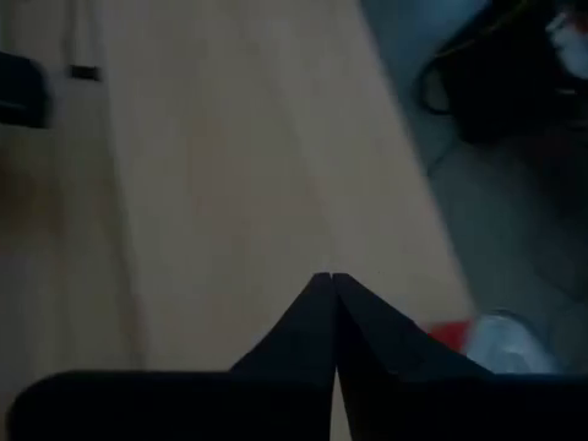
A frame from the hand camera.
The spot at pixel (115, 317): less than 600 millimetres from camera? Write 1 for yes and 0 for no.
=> 1
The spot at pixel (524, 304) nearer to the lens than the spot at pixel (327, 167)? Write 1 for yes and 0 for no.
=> 0
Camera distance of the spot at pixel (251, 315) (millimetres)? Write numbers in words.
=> One hundred eighty millimetres
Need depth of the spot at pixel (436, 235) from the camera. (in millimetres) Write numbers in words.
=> Two hundred sixty millimetres
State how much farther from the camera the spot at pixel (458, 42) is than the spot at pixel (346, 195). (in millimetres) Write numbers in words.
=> One thousand nine hundred thirty-eight millimetres
